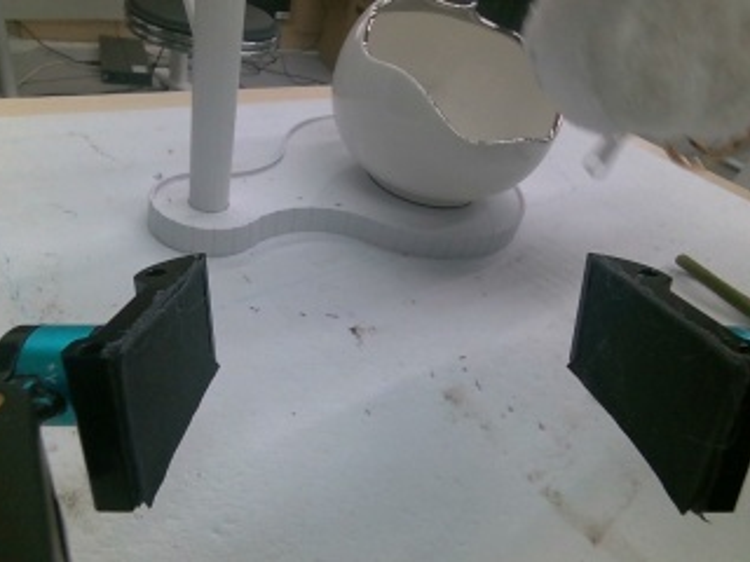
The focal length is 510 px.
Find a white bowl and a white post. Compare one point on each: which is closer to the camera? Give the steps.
White bowl: at (427, 136), depth ≈ 25.8 cm
White post: at (212, 33), depth ≈ 20.9 cm
Depths: 20.9 < 25.8
Closer to the camera: white post
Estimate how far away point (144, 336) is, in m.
0.075
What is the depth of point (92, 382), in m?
0.068
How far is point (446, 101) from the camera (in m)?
0.341
